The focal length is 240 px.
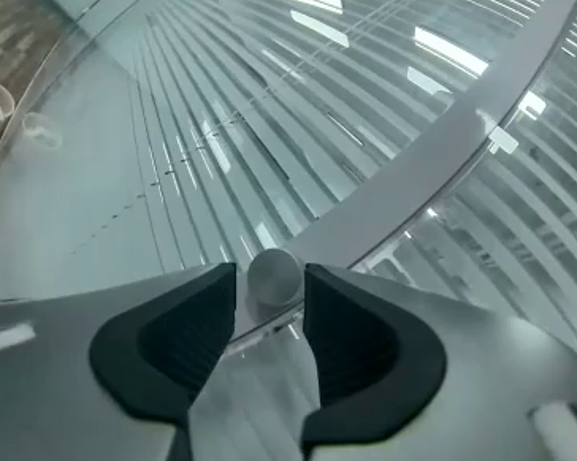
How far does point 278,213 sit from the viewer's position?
17.9 cm

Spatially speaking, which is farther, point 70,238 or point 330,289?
point 70,238

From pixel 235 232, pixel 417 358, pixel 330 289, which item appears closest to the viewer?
pixel 417 358

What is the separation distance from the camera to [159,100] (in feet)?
0.92

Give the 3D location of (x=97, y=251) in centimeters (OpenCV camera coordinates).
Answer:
(-22.1, 3.8, 24.1)

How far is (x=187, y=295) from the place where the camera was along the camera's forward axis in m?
0.08

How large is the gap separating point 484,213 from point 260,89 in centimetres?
22.5

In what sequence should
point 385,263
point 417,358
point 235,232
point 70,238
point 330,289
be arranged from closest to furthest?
point 417,358
point 330,289
point 385,263
point 235,232
point 70,238

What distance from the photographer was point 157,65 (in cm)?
31.2

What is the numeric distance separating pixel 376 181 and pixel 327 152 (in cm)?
5.3

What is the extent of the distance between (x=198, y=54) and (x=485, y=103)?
1.209ft

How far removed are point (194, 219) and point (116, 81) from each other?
1.374ft

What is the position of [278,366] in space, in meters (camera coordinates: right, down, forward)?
(-0.005, 0.080, 0.140)

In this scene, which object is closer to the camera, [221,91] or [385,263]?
[385,263]

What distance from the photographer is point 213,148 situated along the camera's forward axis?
0.22m

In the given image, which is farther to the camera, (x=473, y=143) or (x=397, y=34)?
(x=397, y=34)

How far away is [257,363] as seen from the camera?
144 millimetres

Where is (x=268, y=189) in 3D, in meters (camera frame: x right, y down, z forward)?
(-0.016, -0.032, 0.187)

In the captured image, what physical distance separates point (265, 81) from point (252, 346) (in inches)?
9.52

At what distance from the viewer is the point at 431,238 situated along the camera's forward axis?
132 mm

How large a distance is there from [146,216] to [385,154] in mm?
233

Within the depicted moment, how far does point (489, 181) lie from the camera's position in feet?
0.40

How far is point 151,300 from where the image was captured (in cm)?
7.6
